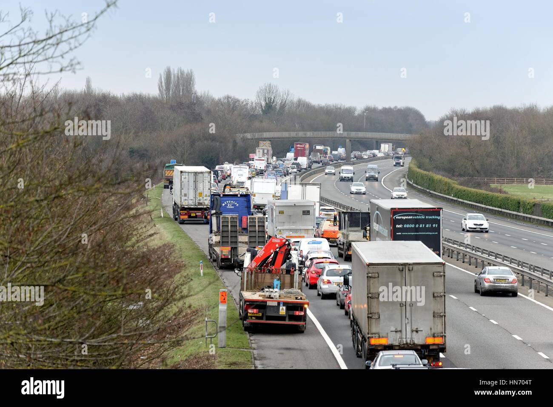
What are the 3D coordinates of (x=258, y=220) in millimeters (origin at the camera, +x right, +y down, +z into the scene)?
(-860, 810, 39125)

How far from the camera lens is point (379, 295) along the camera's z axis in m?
19.4

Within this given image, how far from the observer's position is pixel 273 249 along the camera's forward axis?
86.6 ft

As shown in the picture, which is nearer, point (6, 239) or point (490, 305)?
point (6, 239)

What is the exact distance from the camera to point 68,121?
13562mm

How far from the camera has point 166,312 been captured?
19.5m

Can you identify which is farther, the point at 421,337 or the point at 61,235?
the point at 421,337

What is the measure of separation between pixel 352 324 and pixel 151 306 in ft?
25.0

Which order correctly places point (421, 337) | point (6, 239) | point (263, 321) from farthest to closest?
1. point (263, 321)
2. point (421, 337)
3. point (6, 239)

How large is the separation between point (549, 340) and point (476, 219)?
37325 millimetres

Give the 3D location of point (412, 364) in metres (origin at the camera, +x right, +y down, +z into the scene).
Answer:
(2.75, 3.25, 16.58)

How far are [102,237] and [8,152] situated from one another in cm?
231

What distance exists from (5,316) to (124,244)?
366 inches

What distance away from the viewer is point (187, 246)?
47.4 m

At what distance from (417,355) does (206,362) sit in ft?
16.6

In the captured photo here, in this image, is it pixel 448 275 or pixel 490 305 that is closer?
pixel 490 305

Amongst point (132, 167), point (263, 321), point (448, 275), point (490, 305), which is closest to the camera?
point (132, 167)

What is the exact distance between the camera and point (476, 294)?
109 ft

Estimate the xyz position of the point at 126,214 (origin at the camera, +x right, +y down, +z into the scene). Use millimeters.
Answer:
(-2867, 203, 15719)

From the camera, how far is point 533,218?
69.1m

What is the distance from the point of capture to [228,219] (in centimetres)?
3891

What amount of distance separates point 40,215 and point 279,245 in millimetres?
14473
